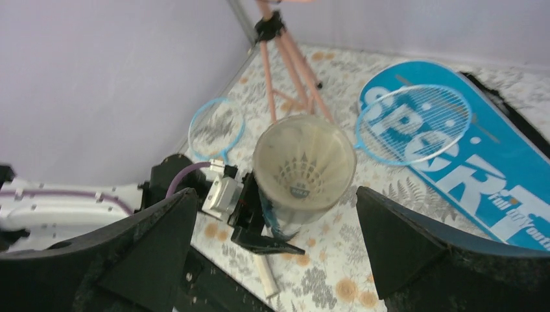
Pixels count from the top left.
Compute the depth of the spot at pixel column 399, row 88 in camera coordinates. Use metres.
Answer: Roughly 0.69 m
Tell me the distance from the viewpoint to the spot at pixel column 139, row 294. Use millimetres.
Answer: Roughly 89 mm
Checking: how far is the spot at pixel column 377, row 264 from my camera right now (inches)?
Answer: Roughly 5 in
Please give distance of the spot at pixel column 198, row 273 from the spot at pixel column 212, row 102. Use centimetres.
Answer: Roughly 54 cm
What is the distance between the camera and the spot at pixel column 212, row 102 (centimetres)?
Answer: Roughly 95 cm
